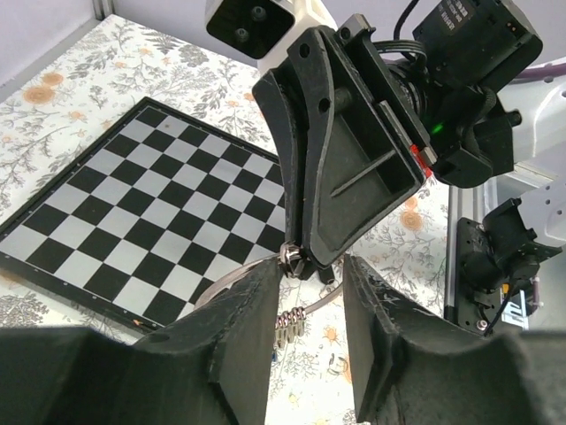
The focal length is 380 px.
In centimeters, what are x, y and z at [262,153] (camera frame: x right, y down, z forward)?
(-3.0, -9.1, 59.7)

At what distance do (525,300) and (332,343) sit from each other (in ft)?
1.070

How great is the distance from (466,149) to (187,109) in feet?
1.612

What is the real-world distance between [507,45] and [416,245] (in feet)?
1.281

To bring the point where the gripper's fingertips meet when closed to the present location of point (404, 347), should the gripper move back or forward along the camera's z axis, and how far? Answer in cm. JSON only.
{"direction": "back", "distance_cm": 8.8}

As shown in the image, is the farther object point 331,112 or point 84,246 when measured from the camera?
point 84,246

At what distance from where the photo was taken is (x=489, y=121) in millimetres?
281

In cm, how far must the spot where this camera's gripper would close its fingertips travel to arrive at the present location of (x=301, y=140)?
7.9

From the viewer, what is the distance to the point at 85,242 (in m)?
0.465

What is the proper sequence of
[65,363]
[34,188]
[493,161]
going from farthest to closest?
[34,188] → [493,161] → [65,363]

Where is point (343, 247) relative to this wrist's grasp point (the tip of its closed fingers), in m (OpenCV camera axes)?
(0.017, -0.004, 0.023)

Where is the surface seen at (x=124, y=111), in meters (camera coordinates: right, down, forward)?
(-0.248, -0.159, 0.621)

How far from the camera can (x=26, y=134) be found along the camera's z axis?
0.562 meters

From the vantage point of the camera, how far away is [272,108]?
0.217 meters

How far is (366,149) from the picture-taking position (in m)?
0.205

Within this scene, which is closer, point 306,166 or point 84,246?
point 306,166

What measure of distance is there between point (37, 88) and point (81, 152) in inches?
5.92

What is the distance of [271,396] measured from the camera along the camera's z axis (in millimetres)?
422

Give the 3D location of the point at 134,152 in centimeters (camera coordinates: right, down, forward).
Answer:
(-20.6, -8.4, 55.2)

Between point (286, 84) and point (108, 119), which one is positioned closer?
point (286, 84)

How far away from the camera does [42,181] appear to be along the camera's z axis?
525 mm

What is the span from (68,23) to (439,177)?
27.91 inches

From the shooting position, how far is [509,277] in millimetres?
484

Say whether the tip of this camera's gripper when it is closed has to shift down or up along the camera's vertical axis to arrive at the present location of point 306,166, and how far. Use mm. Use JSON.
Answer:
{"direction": "up", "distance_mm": 42}

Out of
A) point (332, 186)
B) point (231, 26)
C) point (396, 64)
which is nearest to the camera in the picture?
point (332, 186)

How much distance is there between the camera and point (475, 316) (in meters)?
0.513

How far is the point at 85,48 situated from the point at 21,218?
366 millimetres
